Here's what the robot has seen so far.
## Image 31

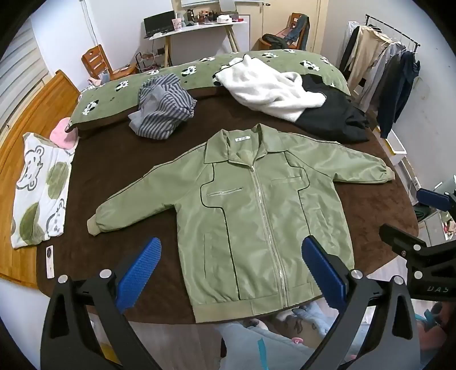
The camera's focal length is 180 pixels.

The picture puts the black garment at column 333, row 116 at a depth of 659 millimetres.
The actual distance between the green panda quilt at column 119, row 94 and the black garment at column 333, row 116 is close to 1128 millimetres.
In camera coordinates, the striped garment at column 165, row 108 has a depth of 631 millimetres.
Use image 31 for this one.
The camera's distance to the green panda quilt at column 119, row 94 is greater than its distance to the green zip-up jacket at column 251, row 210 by 213 millimetres.
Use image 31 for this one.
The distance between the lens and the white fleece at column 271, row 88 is 667 millimetres.
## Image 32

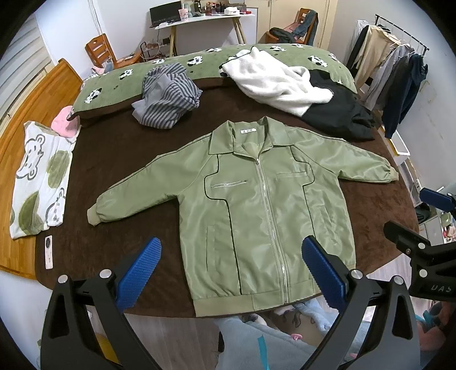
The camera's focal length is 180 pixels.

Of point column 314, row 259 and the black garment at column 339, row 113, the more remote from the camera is the black garment at column 339, row 113.
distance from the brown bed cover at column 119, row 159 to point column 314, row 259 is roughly 771 millimetres
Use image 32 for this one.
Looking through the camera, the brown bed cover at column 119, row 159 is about 637 millimetres away.
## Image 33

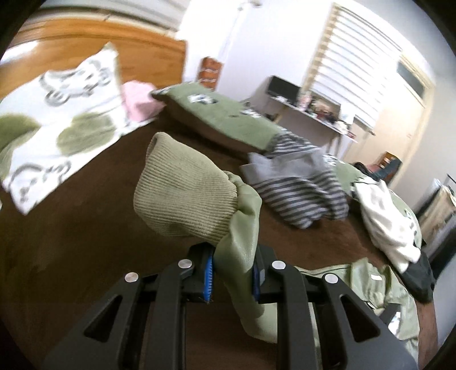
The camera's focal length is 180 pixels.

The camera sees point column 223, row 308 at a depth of 225 millimetres.
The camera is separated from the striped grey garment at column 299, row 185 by 448 millimetres.
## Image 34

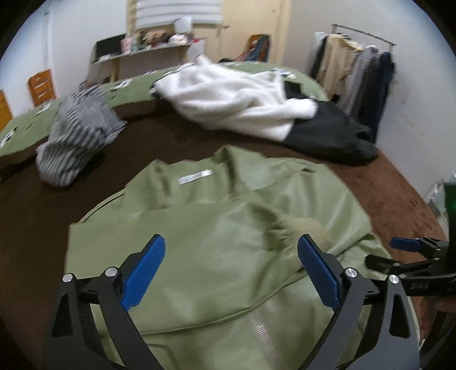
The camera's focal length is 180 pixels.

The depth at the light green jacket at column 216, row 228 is 233 millimetres.
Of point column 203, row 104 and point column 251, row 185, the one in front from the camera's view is point column 251, row 185.
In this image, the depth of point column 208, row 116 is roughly 430 millimetres.
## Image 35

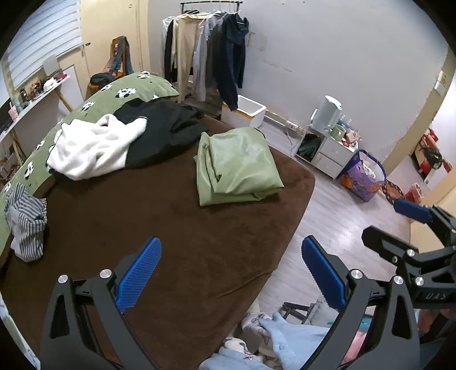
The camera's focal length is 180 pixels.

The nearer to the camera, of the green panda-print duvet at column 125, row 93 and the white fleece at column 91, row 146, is the white fleece.
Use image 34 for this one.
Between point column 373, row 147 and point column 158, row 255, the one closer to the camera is point column 158, row 255.
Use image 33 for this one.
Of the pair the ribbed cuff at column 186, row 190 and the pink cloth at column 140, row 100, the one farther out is the pink cloth.
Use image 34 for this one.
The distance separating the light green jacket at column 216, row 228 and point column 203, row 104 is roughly 322 millimetres.
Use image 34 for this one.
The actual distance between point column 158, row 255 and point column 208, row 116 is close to 405 millimetres.
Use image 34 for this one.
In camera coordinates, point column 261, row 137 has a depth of 456 millimetres.
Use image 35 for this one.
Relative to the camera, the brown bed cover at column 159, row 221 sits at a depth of 542 millimetres.
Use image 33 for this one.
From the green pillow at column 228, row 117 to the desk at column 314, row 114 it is 1423 millimetres.
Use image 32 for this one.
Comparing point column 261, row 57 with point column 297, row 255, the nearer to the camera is point column 297, row 255.
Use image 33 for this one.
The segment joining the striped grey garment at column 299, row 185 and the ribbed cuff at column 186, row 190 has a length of 414 millimetres.
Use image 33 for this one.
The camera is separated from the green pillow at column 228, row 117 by 648 millimetres.
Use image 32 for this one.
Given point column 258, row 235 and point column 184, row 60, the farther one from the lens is point column 184, row 60.
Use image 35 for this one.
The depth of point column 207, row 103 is 1751 millimetres.
